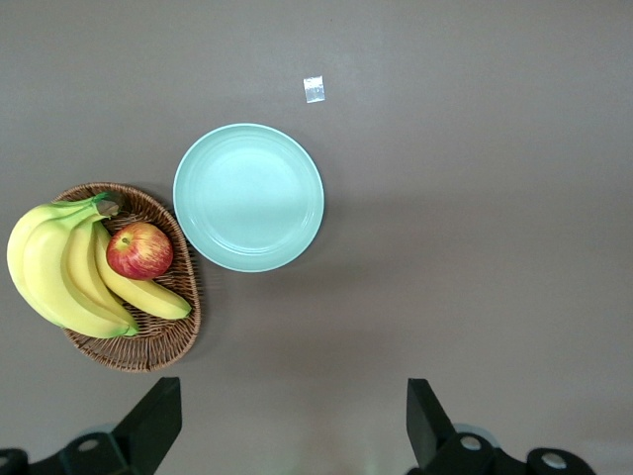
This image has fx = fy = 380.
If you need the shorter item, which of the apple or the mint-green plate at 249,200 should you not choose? The mint-green plate.
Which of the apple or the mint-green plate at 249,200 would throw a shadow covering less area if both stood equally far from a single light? The apple.
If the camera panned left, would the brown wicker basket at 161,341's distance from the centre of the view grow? No.
